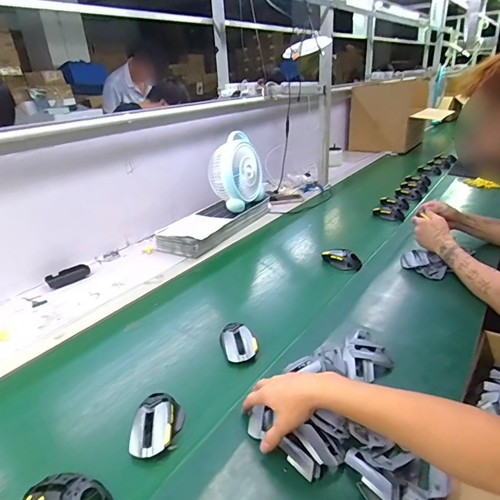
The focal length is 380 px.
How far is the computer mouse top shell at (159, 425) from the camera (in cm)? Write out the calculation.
Edge pixels: (154, 393), (154, 457)
Actual size ~ 9.8 cm
Size in pixels = 457 - 393 = 64 px
Distance = focal length * actual size / size in pixels = 380 * 9.8 / 64 = 58.2 cm
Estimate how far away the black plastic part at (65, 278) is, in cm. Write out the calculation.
Edge pixels: (47, 284), (90, 268)
Actual size ~ 12.5 cm
Size in pixels = sqrt((90 - 47)**2 + (284 - 268)**2) = 46 px
Distance = focal length * actual size / size in pixels = 380 * 12.5 / 46 = 103.3 cm
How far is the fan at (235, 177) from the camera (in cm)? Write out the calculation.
Edge pixels: (221, 144), (256, 201)
Actual size ~ 23.2 cm
Size in pixels = sqrt((256 - 221)**2 + (201 - 144)**2) = 67 px
Distance = focal length * actual size / size in pixels = 380 * 23.2 / 67 = 131.6 cm
